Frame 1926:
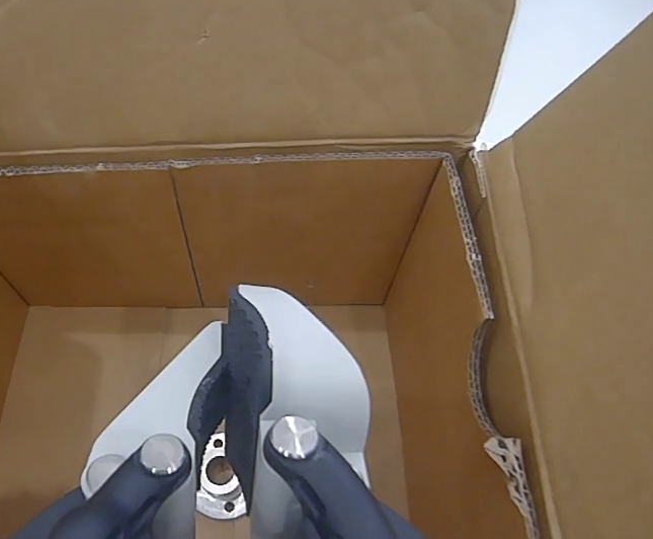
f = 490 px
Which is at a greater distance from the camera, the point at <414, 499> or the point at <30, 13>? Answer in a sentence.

The point at <414, 499> is the farther one.

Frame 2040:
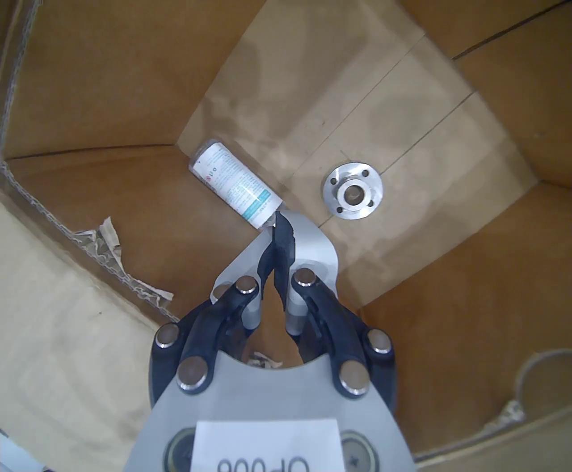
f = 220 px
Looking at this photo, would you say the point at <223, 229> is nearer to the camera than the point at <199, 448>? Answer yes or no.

no

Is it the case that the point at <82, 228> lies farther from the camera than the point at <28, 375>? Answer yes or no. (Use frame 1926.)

no

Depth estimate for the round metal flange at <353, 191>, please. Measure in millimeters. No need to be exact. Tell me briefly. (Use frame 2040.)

Close to 215 millimetres.

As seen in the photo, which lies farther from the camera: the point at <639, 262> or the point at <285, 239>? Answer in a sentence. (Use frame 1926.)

The point at <285, 239> is more distant.

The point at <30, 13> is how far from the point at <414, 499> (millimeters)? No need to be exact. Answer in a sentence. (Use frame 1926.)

I'd say 334 millimetres.

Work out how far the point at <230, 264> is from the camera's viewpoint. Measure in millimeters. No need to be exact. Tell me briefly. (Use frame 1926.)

325 millimetres, roughly.

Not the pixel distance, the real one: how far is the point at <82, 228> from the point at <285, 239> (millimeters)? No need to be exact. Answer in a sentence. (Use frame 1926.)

My estimate is 127 millimetres.

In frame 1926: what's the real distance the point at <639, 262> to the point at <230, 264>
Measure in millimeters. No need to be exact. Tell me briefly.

Close to 225 millimetres.

